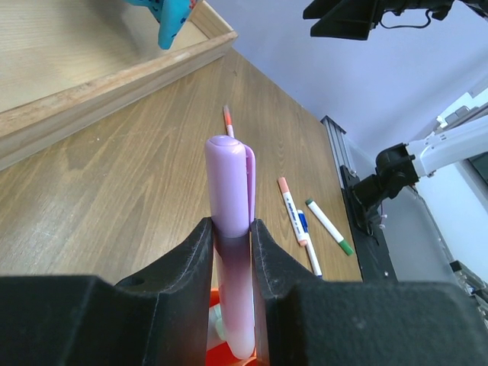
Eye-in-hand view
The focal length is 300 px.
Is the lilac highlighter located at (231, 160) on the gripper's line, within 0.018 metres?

no

